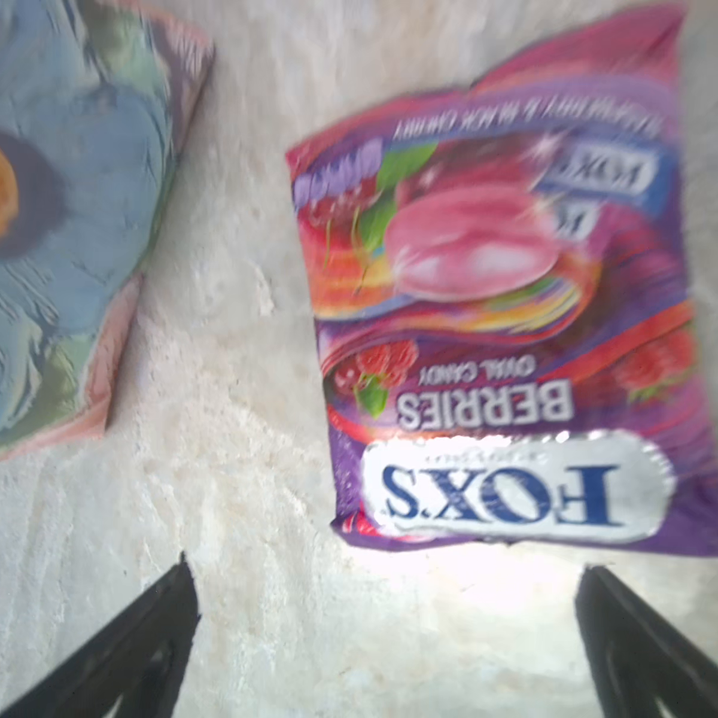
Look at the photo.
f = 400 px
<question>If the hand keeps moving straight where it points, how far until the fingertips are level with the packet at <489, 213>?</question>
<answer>Approx. 6.2 cm.</answer>
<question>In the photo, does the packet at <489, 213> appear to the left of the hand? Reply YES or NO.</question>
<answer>NO</answer>
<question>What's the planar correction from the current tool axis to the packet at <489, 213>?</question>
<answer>Right by 3.1 cm / up by 7.0 cm.</answer>
